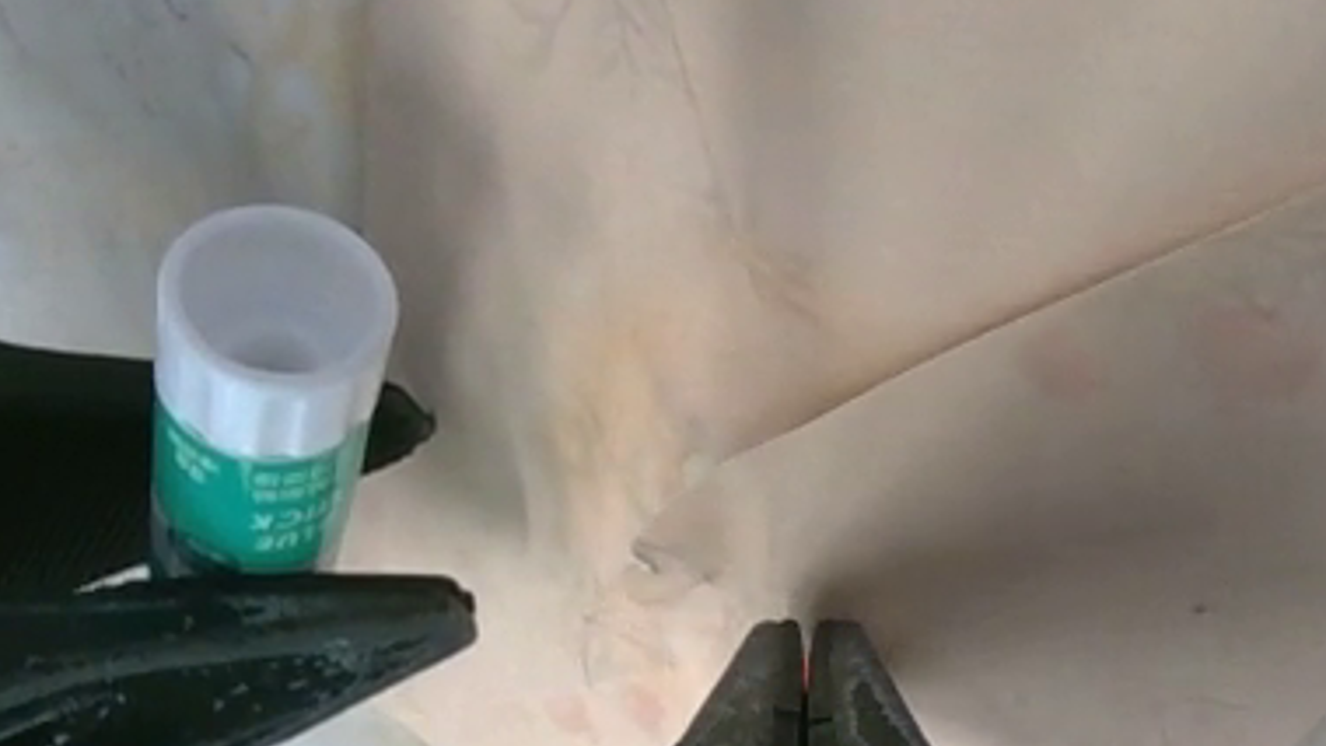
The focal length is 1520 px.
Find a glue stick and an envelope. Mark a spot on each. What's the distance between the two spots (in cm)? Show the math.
Glue stick: pixel (278, 292), depth ≈ 12.9 cm
Envelope: pixel (1030, 250), depth ≈ 12.0 cm
Offset across the image ≈ 6.3 cm
Depth offset = 12.9 - 12.0 = 0.9 cm
Total distance = √(offset across the image² + depth offset²) = √(6.3² + 0.9²) = 6.4 cm
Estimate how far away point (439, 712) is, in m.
0.21
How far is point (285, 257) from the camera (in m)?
0.13
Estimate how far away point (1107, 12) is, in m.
0.11
